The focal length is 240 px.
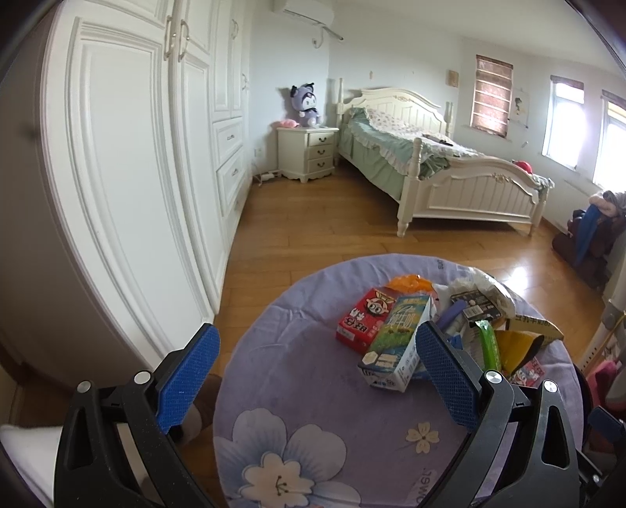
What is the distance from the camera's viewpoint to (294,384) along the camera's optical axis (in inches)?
9.33

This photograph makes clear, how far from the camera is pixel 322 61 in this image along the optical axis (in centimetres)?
229.0

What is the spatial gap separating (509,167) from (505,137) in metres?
2.198

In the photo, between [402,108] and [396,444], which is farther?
[402,108]

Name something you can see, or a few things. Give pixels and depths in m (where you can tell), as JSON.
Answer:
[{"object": "wardrobe", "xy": [117, 156]}, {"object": "windows", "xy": [563, 121]}, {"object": "bed", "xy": [442, 156], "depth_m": 1.334}, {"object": "milk carton", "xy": [395, 348], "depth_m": 0.225}, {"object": "red box", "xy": [362, 319], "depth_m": 0.286}]

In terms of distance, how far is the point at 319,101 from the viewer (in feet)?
8.560

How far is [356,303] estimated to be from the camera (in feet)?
1.110

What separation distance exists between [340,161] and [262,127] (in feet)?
3.878

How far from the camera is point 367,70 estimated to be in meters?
2.481

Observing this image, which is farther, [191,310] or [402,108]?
[402,108]

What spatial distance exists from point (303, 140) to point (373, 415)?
8.071 feet

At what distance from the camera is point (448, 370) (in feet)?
0.250

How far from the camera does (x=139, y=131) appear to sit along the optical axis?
0.355 metres

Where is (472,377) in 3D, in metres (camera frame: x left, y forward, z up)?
(-0.056, 0.064, -0.041)

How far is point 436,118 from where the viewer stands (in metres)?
2.901

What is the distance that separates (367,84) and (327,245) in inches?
104.53

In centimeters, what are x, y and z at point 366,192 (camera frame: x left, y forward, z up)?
(-50.5, 229.2, 67.5)
